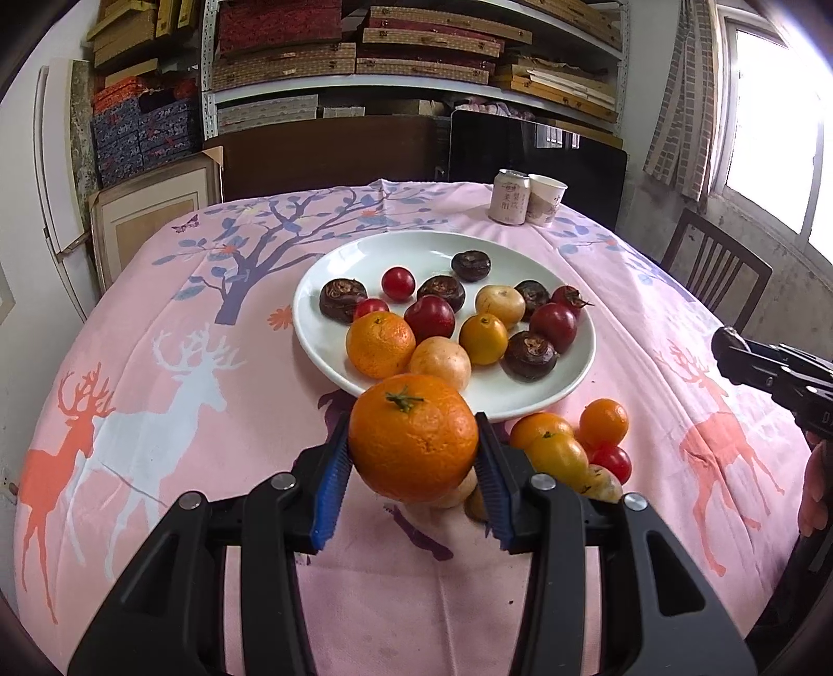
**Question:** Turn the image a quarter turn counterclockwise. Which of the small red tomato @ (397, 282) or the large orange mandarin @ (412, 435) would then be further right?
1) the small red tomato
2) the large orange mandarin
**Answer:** 2

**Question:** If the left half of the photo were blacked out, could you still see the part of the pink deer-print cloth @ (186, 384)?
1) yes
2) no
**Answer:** 2

